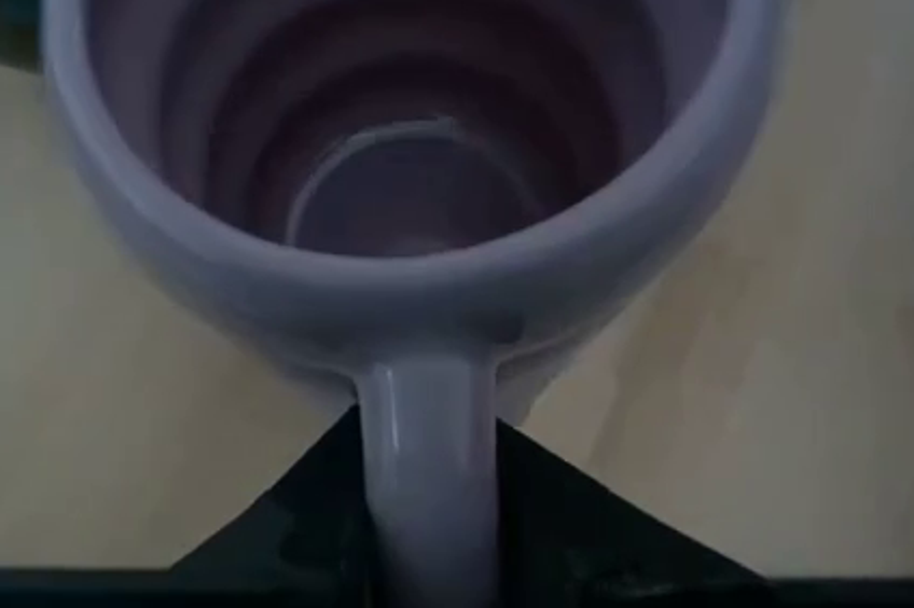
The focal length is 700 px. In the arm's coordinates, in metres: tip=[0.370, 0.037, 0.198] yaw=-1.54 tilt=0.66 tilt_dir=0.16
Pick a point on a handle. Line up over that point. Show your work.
Handle: pixel (427, 389)
Where the gripper would land: (427, 442)
Gap right in the image: about 0.001 m
Gap up in the image: about 0.001 m
Image right, in the arm's axes = (cos(yaw), sin(yaw)) = (cos(-1.54), sin(-1.54)) = (0.031, -1.000)
Image up, in the arm's axes = (-sin(yaw), cos(yaw)) = (1.000, 0.031)
Move = gap right * image right + gap up * image up = 0.001 * (0.031, -1.000) + 0.001 * (1.000, 0.031) = (0.001, -0.001) m
New position = tip + move = (0.370, 0.037) + (0.001, -0.001) = (0.371, 0.036) m
Length of the move = sqrt(0.001^2 + (-0.001)^2) = 0.001 m
Lined up before the move (within 0.02 m)? 0.001 < 0.02, so yes
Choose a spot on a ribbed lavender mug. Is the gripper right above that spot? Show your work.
Ribbed lavender mug: pixel (412, 121)
Where the gripper would land: (427, 442)
Gap right in the image: about -0.002 m
Gap up in the image: about 0.071 m
Image right, in the arm's axes = (cos(yaw), sin(yaw)) = (cos(-1.54), sin(-1.54)) = (0.031, -1.000)
Image up, in the arm's axes = (-sin(yaw), cos(yaw)) = (1.000, 0.031)
Move = gap right * image right + gap up * image up = -0.002 * (0.031, -1.000) + 0.071 * (1.000, 0.031) = (0.071, 0.004) m
New position = tip + move = (0.370, 0.037) + (0.071, 0.004) = (0.441, 0.041) m
Length of the move = sqrt(0.071^2 + 0.004^2) = 0.071 m
Lined up (within 0.02 m)? 0.071 >= 0.02, so no
